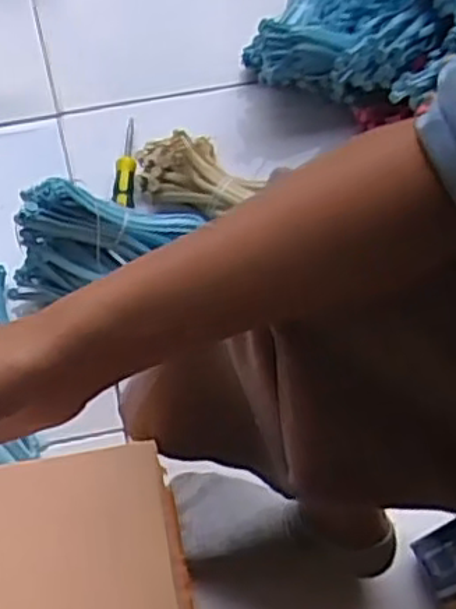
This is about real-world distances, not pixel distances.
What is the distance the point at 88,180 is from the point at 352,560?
1.857ft

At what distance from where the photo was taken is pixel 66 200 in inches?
29.66

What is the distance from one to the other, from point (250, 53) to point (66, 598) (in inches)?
25.76

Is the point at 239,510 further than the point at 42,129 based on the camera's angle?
No

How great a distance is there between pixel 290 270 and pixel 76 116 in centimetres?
64.9

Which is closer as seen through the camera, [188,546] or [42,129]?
[188,546]

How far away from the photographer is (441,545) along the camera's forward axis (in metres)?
0.68

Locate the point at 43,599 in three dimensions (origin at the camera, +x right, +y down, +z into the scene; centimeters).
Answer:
(-11.2, 17.7, 48.2)

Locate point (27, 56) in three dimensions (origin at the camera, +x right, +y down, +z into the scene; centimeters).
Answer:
(-46.3, -57.2, 176.4)

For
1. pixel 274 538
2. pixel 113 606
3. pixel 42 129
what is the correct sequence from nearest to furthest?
pixel 113 606
pixel 274 538
pixel 42 129

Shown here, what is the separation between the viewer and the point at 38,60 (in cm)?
177.7

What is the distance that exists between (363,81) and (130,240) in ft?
1.01

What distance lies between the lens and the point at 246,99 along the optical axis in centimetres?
100.1

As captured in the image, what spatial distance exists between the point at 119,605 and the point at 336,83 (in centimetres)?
61.4

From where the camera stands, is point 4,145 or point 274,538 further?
point 4,145

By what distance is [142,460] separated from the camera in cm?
51.9

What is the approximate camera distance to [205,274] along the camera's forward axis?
13.17 inches

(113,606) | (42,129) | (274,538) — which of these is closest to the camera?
(113,606)

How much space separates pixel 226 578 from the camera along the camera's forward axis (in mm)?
713

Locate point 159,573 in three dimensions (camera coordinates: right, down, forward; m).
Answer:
(-0.044, 0.163, 0.500)

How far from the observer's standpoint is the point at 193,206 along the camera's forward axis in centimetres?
84.0

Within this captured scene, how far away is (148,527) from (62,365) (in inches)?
9.18

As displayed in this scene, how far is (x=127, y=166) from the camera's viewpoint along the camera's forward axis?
0.86 meters
